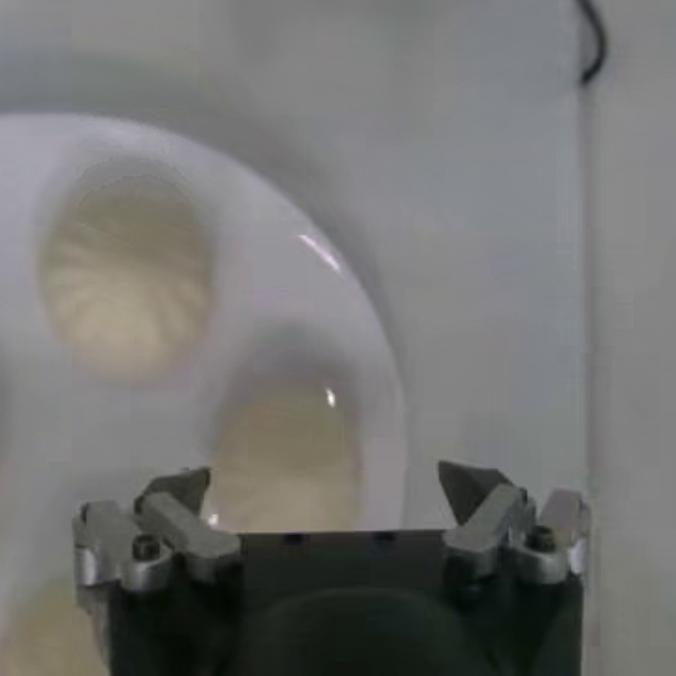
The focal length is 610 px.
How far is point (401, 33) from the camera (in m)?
0.384
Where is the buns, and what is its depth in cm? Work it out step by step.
Location: (125, 272)
Opposite edges: (126, 177), (126, 379)
Apparent size = 379 - 177 = 202 px
Real size ~ 9.8 cm
Depth = focal length * real size / apparent size = 610 * 9.8 / 202 = 29.6 cm
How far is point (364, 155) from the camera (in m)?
0.367
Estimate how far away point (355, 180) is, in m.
0.364
